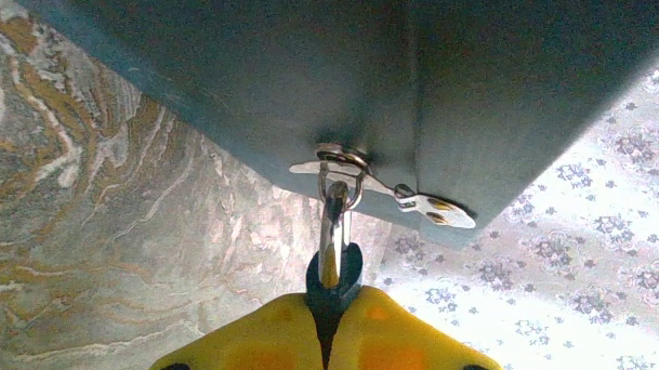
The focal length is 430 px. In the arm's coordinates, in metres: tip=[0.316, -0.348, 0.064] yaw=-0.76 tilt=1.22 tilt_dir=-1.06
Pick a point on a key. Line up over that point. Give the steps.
Key: pixel (334, 256)
Spot straight below the gripper: (147, 256)
Error right in the picture ≈ 0.005 m
Error up in the picture ≈ 0.018 m
Picture right, in the arm's axes = (cos(yaw), sin(yaw)) = (cos(-0.76), sin(-0.76)) = (0.725, -0.689)
Picture up, in the arm's axes = (-sin(yaw), cos(yaw)) = (0.689, 0.725)
Move = error right * picture right + error up * picture up = 0.005 * (0.725, -0.689) + 0.018 * (0.689, 0.725) = (0.016, 0.010) m
New position = tip + move = (0.316, -0.348) + (0.016, 0.010) = (0.332, -0.338) m
Length of the move = sqrt(0.016^2 + 0.010^2) = 0.019 m
Lined up before the move (within 0.02 m)? 0.019 < 0.02, so yes
